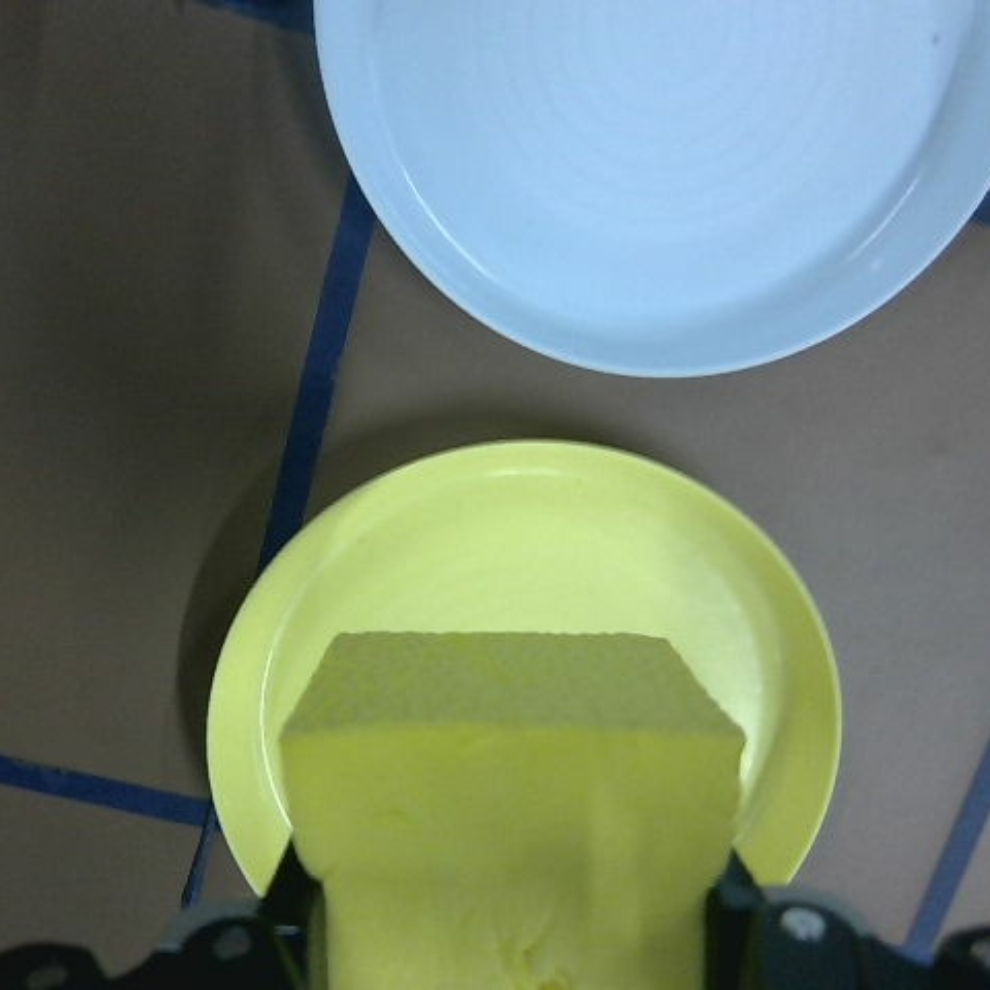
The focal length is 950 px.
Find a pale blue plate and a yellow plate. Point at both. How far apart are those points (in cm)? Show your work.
Pale blue plate: pixel (669, 166), depth: about 27.5 cm
Yellow plate: pixel (526, 526), depth: about 29.6 cm
Offset in the image plane: about 11.2 cm
Depth offset = 29.6 - 27.5 = 2.1 cm
Distance = sqrt(offset in the image plane^2 + depth offset^2) = sqrt(11.2^2 + 2.1^2) = 11.4 cm
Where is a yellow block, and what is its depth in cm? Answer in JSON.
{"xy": [514, 803], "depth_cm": 12.6}
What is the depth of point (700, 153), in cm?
27.5
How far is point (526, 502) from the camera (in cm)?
29.4
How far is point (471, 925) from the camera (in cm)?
12.9
